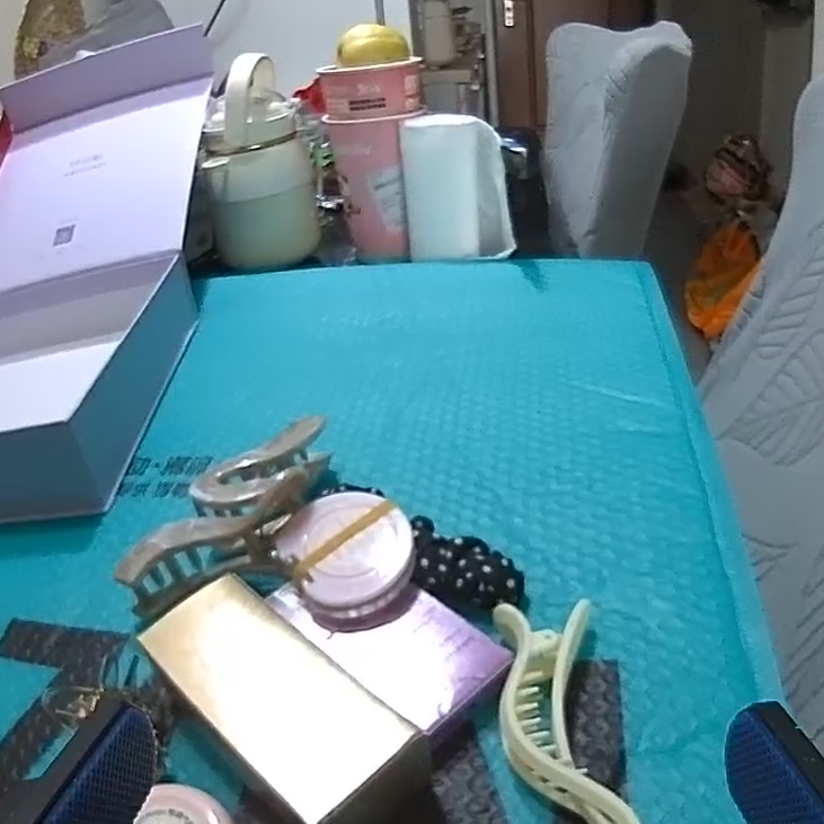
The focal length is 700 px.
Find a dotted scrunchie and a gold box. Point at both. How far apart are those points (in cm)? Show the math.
Dotted scrunchie: pixel (473, 572), depth ≈ 26.2 cm
Gold box: pixel (288, 724), depth ≈ 19.5 cm
Offset across the image ≈ 7.0 cm
Depth offset = 26.2 - 19.5 = 6.7 cm
Total distance = sqrt(offset across the image^2 + depth offset^2) = sqrt(7.0^2 + 6.7^2) = 9.7 cm
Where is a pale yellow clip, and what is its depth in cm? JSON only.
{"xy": [554, 740], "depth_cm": 20.6}
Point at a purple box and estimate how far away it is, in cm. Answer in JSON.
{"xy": [445, 656], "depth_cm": 23.9}
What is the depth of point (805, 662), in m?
0.309
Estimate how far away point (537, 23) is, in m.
3.160
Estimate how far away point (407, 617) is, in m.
0.252
